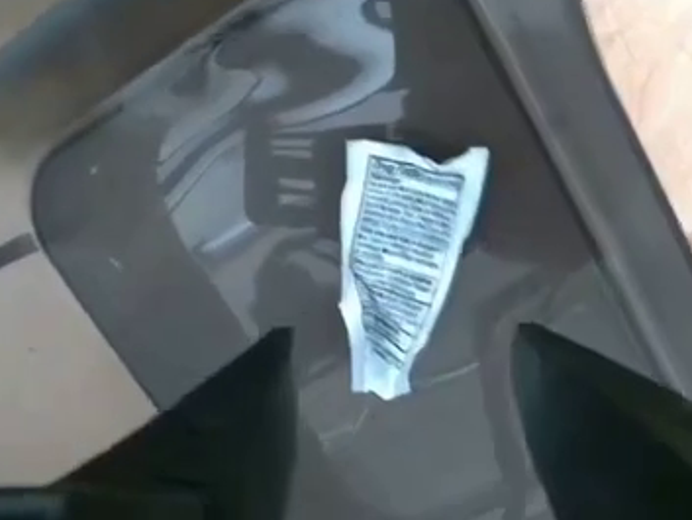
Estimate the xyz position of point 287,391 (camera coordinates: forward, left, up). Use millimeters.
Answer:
(91, 8, -19)

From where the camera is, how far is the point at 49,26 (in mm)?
144

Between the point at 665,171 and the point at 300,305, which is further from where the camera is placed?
the point at 300,305

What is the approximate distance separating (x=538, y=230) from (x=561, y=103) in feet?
0.093

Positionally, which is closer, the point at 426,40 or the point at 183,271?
the point at 426,40

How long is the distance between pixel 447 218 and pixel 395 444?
6.5 centimetres

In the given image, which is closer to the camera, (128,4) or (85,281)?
(128,4)

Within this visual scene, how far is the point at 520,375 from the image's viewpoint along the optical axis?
103 millimetres

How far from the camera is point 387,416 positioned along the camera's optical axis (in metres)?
0.165

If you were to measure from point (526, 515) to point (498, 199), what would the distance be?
0.284 ft

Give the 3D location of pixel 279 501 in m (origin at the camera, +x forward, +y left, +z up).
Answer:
(0.091, 0.009, -0.034)

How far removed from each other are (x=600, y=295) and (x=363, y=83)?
0.072 metres

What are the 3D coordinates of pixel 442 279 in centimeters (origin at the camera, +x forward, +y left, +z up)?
(14.2, -2.1, -0.4)

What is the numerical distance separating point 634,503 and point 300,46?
0.106 m

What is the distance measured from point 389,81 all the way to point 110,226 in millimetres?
78

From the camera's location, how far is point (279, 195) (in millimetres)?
149

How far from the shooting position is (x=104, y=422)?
181 mm

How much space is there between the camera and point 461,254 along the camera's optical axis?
0.147m

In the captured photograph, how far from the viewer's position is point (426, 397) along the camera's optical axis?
16.2 centimetres

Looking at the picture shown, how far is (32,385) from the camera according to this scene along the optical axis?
0.181 m

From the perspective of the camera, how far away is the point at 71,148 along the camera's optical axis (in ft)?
0.501
